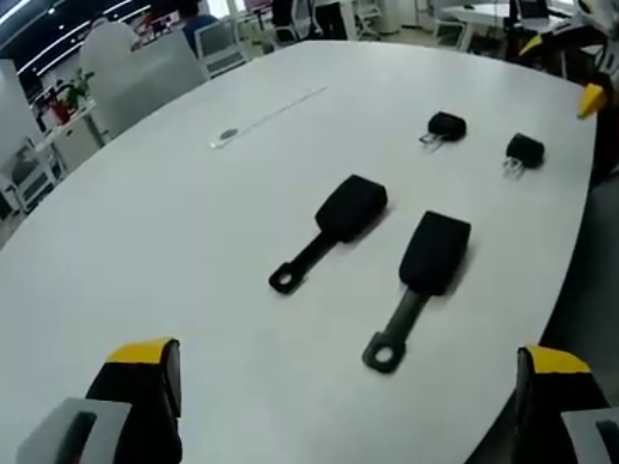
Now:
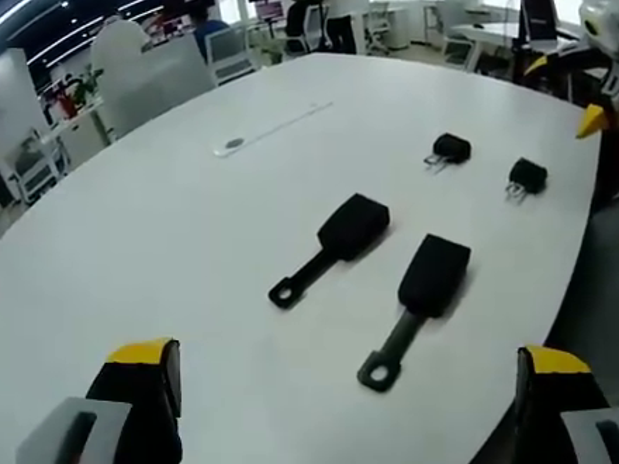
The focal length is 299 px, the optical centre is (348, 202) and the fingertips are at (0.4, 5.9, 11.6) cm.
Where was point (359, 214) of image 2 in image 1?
[356, 195]
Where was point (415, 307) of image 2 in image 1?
[417, 285]
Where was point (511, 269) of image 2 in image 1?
[512, 244]
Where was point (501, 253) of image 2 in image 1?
[501, 229]
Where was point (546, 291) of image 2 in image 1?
[548, 266]
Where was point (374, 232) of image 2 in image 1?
[373, 213]
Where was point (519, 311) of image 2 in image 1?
[522, 287]
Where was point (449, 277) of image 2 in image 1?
[450, 253]
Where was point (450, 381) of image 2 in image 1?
[456, 361]
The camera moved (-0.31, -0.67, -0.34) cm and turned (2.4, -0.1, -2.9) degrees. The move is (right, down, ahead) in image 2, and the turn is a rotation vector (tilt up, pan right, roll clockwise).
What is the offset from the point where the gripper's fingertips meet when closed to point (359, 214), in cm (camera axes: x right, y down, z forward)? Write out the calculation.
Match in image 1: (356, 195)
Lens distortion: small
Corrected for the turn = (356, 195) rotated by (-2.4, 0.1, 2.9) degrees = (357, 208)
Disparity in y = 208 - 214 = -6 px, too small to triangulate
Depth by eye ~ 32.5 cm
Right of the camera = (x - centre x) * depth / focal length = (359 - 348) * 32.5 / 299 = 1.2 cm
Down from the camera = (y - centre y) * depth / focal length = (214 - 202) * 32.5 / 299 = 1.3 cm
From the fingertips = (right, down, depth) - fingertips = (1.2, 1.3, 32.5) - (0.4, 5.9, 11.6) = (0.8, -4.6, 20.9) cm
Would the fingertips close on that exact spot? no
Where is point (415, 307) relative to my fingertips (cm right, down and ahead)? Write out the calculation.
Match in image 1: (417, 285)
Lens distortion: small
Corrected for the turn = (417, 285) rotated by (-2.4, 0.1, 2.9) degrees = (414, 302)
Disparity in y = 302 - 307 = -5 px, too small to triangulate
Depth by eye ~ 24.7 cm
Right of the camera ~ 5.9 cm
Down from the camera ~ 9.2 cm
From the fingertips = (right, down, depth) - fingertips = (5.9, 9.2, 24.7) - (0.4, 5.9, 11.6) = (5.5, 3.3, 13.1) cm
Would the fingertips close on that exact spot? no
